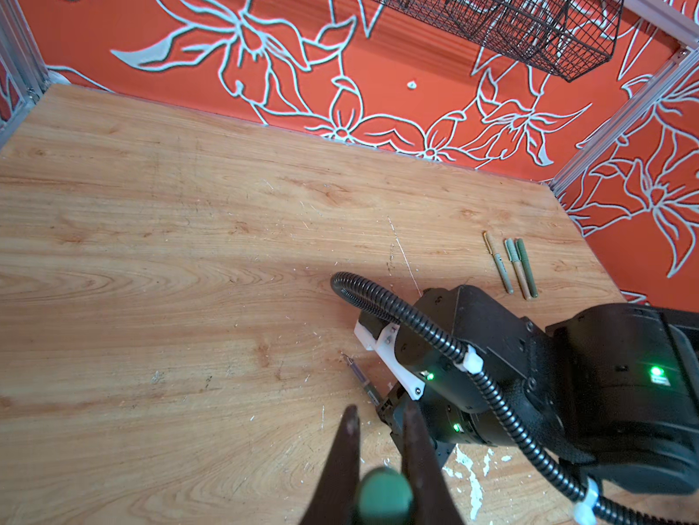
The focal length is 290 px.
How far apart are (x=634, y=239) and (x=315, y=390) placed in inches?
33.11

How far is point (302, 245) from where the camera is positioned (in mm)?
456

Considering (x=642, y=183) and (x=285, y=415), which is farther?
(x=642, y=183)

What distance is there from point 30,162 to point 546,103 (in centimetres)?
92.9

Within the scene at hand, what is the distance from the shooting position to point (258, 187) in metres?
0.49

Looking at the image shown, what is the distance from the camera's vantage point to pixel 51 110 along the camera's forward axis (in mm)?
467

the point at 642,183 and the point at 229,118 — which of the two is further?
the point at 642,183

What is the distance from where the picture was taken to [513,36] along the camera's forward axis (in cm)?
46.0

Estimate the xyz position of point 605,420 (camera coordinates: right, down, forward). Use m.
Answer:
(0.126, 0.073, 0.137)

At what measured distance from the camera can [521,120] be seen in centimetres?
66.7

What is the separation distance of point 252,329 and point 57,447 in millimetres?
176

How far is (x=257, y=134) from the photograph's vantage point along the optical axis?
1.854 feet

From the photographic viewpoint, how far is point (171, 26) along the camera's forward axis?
0.47m

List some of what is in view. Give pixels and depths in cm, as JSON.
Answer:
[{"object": "rounded green pen cap", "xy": [384, 493], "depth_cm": 6.3}]

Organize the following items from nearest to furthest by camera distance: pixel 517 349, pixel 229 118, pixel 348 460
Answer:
1. pixel 348 460
2. pixel 517 349
3. pixel 229 118

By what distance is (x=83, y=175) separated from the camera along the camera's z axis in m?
0.42

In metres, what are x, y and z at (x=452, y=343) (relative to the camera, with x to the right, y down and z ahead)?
(0.053, 0.038, 0.146)

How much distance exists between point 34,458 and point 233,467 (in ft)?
0.50
